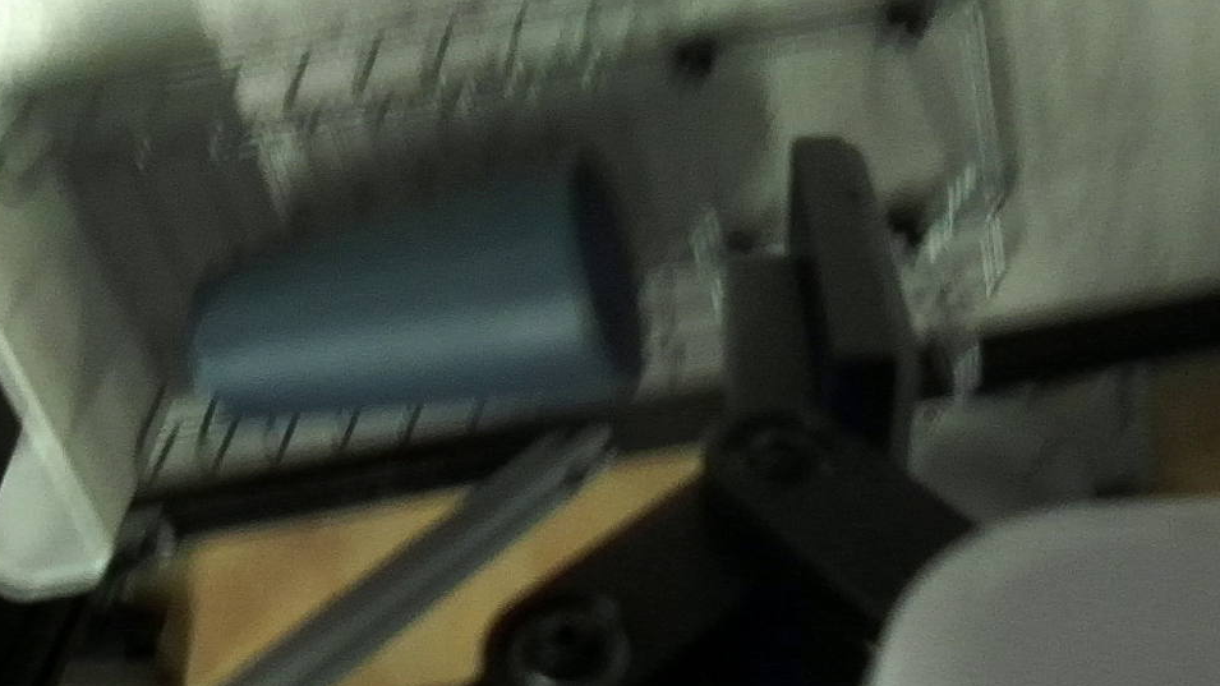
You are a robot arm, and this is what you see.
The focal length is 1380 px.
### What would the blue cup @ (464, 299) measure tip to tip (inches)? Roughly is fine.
Around 7 in, longest side.

